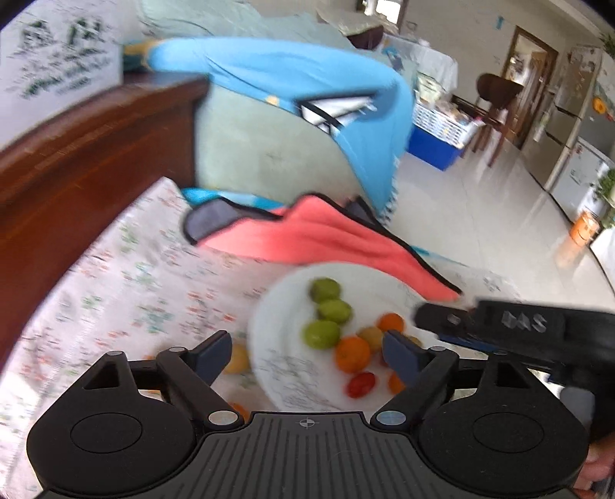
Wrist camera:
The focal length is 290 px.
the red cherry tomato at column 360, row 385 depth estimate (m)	0.222
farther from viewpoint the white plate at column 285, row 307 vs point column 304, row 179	point column 304, row 179
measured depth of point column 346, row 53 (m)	0.291
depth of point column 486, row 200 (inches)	57.7
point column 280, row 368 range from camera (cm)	23.2
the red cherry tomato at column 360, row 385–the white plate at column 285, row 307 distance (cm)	10.7
